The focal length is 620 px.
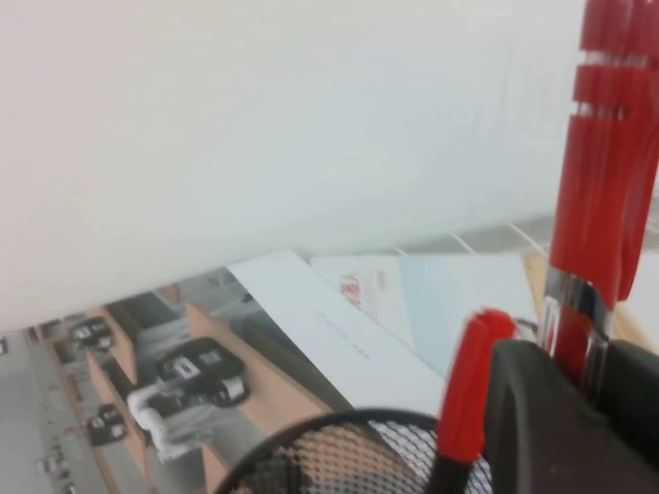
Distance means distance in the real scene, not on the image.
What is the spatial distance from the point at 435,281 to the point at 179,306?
16.8 centimetres

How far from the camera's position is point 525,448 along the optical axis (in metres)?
0.083

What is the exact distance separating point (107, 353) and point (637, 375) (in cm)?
31.4

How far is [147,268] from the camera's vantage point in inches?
16.21

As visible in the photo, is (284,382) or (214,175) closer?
(284,382)

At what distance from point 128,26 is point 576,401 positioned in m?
0.309

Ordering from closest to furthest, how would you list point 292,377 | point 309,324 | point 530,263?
point 292,377 → point 309,324 → point 530,263

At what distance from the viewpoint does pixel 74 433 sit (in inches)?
11.98

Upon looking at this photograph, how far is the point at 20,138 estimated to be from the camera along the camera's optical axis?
341mm

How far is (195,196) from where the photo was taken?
0.397m

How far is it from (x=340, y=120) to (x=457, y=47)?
0.295 feet

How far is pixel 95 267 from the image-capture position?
0.398 meters

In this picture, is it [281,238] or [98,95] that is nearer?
[98,95]

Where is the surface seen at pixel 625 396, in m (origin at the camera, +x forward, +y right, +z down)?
(0.098, 0.047, 0.022)

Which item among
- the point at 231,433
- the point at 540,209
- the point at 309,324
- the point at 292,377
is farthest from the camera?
the point at 540,209

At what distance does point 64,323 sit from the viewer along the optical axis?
0.390 metres

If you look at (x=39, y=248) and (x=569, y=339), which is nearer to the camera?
(x=569, y=339)

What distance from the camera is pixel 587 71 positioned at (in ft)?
0.307

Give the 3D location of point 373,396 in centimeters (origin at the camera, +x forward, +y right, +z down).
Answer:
(31.0, 2.5, 7.0)

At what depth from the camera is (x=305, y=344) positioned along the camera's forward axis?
13.92 inches

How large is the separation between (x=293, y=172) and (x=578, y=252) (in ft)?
1.064

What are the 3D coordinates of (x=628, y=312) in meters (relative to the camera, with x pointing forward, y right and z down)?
(0.372, 0.180, 0.034)

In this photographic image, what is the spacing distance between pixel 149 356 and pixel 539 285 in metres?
0.245
